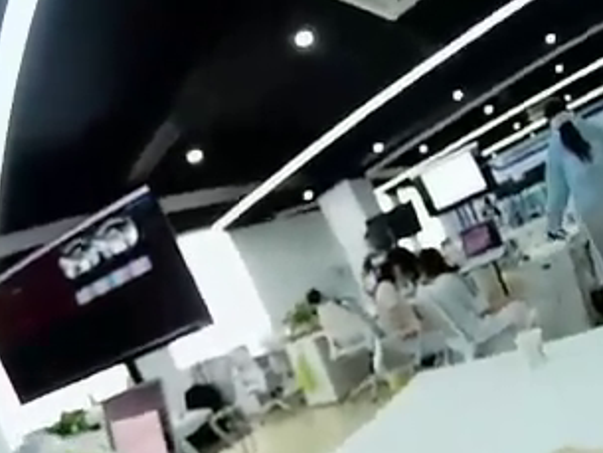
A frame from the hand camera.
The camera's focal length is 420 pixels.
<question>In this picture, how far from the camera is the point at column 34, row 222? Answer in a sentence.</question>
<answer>From the viewpoint of this photo, the point at column 34, row 222 is 3.5 meters away.</answer>
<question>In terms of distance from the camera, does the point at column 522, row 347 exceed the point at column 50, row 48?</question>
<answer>no</answer>
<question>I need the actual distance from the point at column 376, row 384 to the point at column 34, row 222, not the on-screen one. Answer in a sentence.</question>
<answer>The real-world distance between the point at column 376, row 384 and the point at column 34, row 222 is approximately 3.8 meters.</answer>
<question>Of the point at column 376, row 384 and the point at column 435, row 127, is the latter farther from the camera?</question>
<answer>yes</answer>
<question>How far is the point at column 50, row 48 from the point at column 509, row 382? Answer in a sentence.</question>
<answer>The vector from the point at column 50, row 48 to the point at column 509, row 382 has a length of 2.6 meters.</answer>
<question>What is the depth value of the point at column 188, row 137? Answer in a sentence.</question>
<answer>The distance from the camera to the point at column 188, row 137 comes out to 3.7 meters.</answer>
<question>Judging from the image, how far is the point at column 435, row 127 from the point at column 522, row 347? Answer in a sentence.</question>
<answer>The point at column 522, row 347 lies at a distance from the point at column 435, row 127 of about 5.1 meters.</answer>
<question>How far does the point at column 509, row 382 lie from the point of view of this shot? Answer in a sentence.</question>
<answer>Along the camera's viewing axis, the point at column 509, row 382 is 0.9 meters out.</answer>
